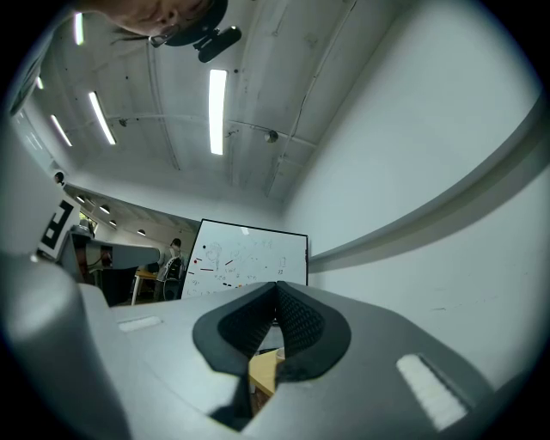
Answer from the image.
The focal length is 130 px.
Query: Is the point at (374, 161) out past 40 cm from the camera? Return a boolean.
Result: true
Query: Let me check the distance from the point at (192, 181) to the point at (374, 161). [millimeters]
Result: 3485 mm
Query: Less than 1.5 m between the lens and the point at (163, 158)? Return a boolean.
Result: false
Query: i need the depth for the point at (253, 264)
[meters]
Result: 1.167 m
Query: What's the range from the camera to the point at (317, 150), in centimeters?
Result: 172.2 cm
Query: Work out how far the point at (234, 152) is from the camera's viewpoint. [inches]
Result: 86.7 in
